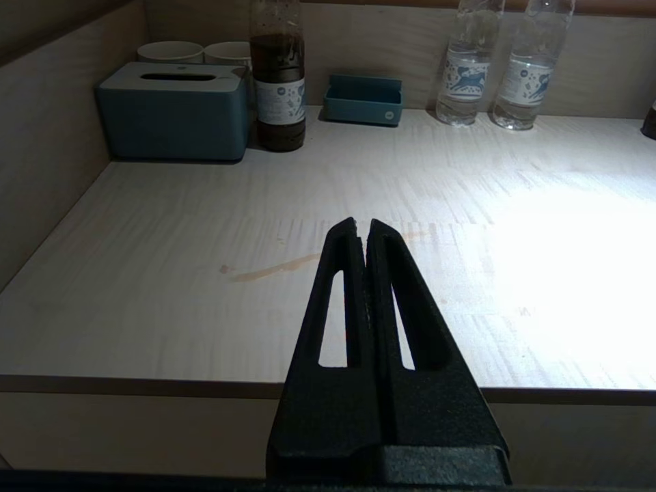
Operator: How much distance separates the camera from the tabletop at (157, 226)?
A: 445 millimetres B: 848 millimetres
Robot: A
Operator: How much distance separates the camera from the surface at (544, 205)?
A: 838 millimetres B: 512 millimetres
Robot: B
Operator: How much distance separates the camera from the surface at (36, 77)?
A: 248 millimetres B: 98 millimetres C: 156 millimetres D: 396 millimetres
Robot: D
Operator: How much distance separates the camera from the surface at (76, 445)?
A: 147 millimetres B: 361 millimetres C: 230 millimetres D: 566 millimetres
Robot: B
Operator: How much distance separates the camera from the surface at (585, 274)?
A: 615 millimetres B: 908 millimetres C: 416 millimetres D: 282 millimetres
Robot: C
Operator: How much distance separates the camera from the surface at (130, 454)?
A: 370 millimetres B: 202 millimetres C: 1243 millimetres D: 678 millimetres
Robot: A
